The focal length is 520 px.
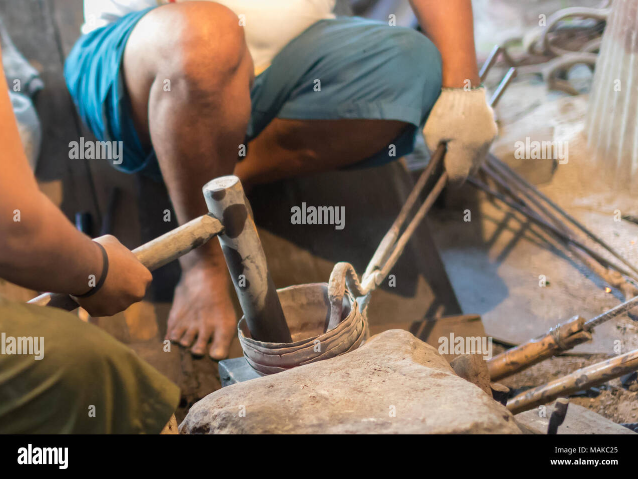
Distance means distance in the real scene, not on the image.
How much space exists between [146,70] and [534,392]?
3.00ft

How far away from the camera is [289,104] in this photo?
1.24 meters

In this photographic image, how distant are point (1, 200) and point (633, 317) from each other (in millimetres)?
1282

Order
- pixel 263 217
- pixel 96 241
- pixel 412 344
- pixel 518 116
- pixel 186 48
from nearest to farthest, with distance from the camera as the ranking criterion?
pixel 96 241 → pixel 412 344 → pixel 186 48 → pixel 263 217 → pixel 518 116

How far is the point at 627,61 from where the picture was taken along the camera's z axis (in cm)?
169

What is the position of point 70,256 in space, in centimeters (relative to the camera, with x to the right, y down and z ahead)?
(-28, 2, 58)

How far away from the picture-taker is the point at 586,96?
2139 mm

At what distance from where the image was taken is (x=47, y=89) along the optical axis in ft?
4.89

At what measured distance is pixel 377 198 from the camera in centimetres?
152

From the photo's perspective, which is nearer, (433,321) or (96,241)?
(96,241)

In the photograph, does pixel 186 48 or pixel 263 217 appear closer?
pixel 186 48

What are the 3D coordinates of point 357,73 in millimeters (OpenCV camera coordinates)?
(90, -385, 1215)

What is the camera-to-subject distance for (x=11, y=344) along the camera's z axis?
522 mm

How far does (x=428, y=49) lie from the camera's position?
122 centimetres

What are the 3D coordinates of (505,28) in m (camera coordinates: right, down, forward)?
(1.01, -1.14, 2.83)

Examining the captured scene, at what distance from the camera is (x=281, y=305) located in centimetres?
94

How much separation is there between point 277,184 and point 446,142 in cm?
48

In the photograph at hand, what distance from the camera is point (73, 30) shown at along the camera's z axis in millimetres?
1477

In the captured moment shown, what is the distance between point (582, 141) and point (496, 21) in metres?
1.31

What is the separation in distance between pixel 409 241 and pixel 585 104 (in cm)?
118

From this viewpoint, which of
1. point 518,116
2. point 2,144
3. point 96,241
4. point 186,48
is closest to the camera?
point 2,144

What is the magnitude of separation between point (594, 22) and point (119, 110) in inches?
86.4

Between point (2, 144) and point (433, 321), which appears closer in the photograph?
point (2, 144)
